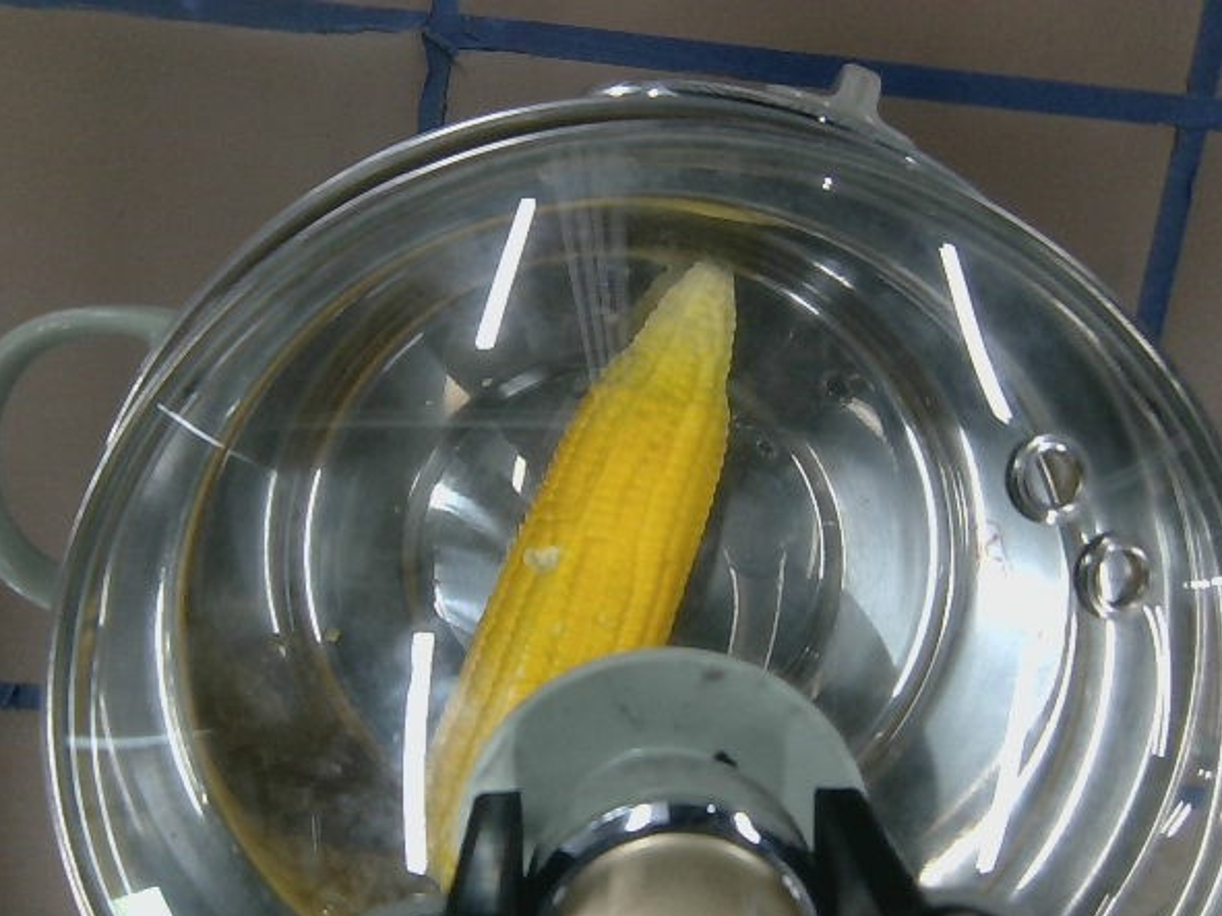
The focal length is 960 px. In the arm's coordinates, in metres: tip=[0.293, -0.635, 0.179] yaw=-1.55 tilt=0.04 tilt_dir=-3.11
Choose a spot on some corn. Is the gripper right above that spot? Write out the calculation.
Corn: at (594, 577)
Going straight down, the gripper lands at: (666, 842)
Gap right in the picture ≈ -0.011 m
Gap up in the picture ≈ 0.025 m
Picture right, in the arm's axes = (cos(yaw), sin(yaw)) = (cos(-1.55), sin(-1.55)) = (0.021, -1.000)
Picture up, in the arm's axes = (-sin(yaw), cos(yaw)) = (1.000, 0.021)
Move = gap right · picture right + gap up · picture up = -0.011 · (0.021, -1.000) + 0.025 · (1.000, 0.021) = (0.025, 0.012) m
Target = tip + move = (0.293, -0.635) + (0.025, 0.012) = (0.318, -0.623) m
Length of the move = √(0.025² + 0.012²) = 0.028 m
Lined up (within 0.02 m)? 0.028 ≥ 0.02, so no
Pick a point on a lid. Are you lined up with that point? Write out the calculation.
Lid: at (979, 532)
Going straight down, the gripper lands at: (666, 842)
Gap right in the picture ≈ 0.089 m
Gap up in the picture ≈ 0.032 m
Picture right, in the arm's axes = (cos(yaw), sin(yaw)) = (cos(-1.55), sin(-1.55)) = (0.021, -1.000)
Picture up, in the arm's axes = (-sin(yaw), cos(yaw)) = (1.000, 0.021)
Move = gap right · picture right + gap up · picture up = 0.089 · (0.021, -1.000) + 0.032 · (1.000, 0.021) = (0.034, -0.088) m
Target = tip + move = (0.293, -0.635) + (0.034, -0.088) = (0.327, -0.723) m
Length of the move = √(0.034² + (-0.088)²) = 0.094 m
Lined up (within 0.02 m)? 0.094 ≥ 0.02, so no
